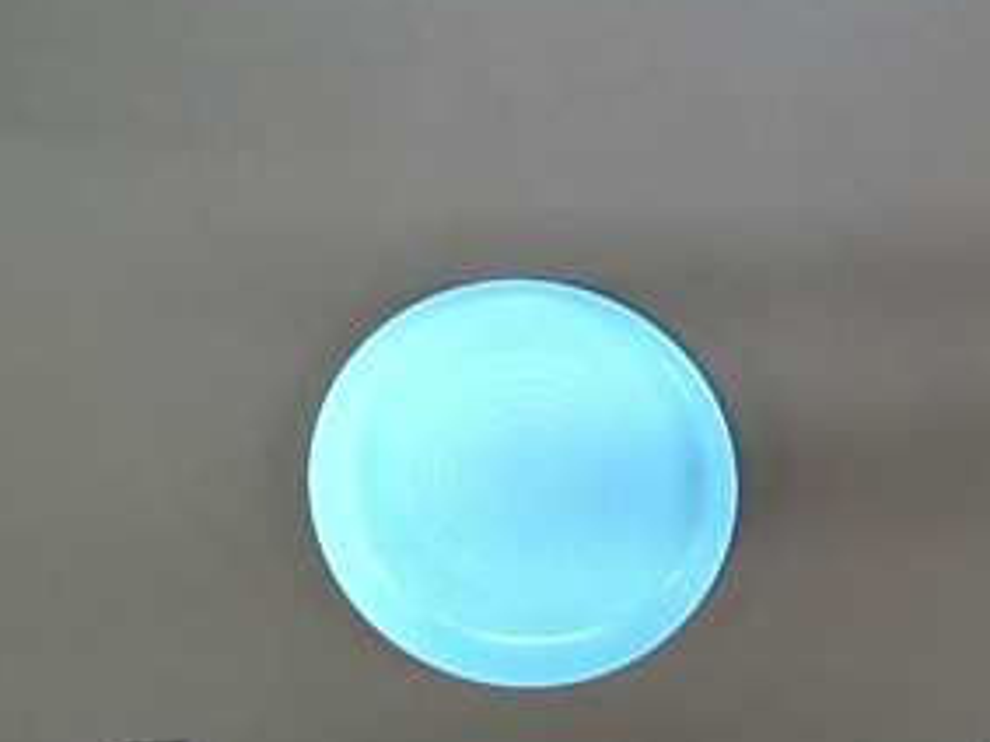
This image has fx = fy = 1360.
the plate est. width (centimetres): 18.8
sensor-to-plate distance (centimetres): 60.1
